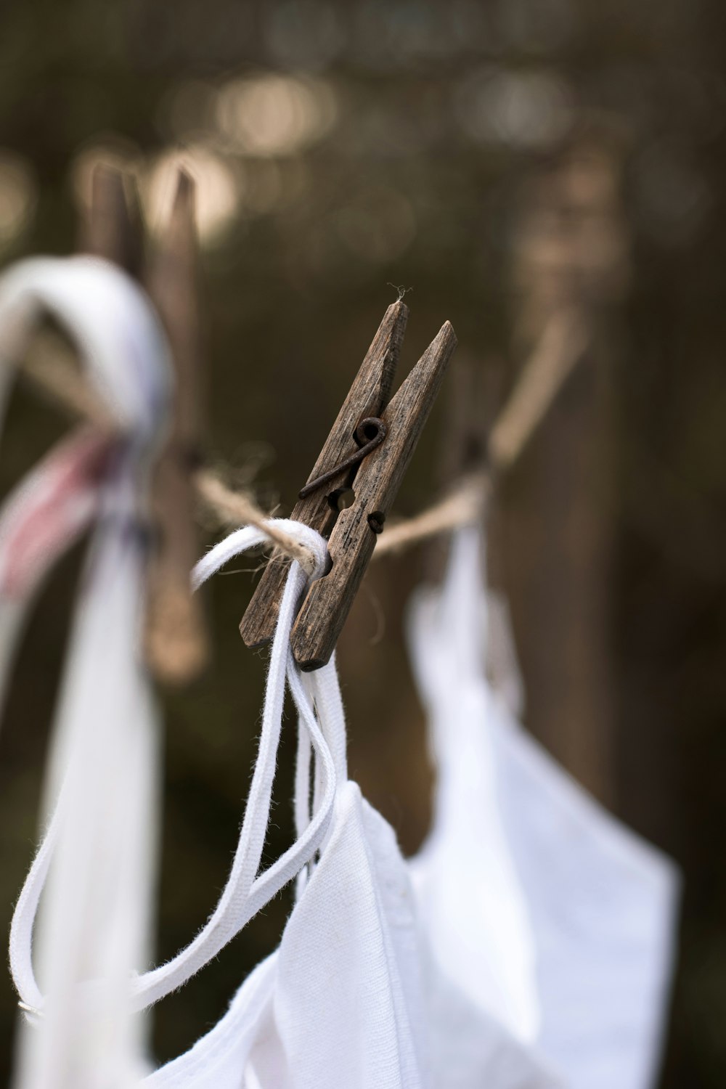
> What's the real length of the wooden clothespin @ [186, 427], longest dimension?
That's around 7.8 cm.
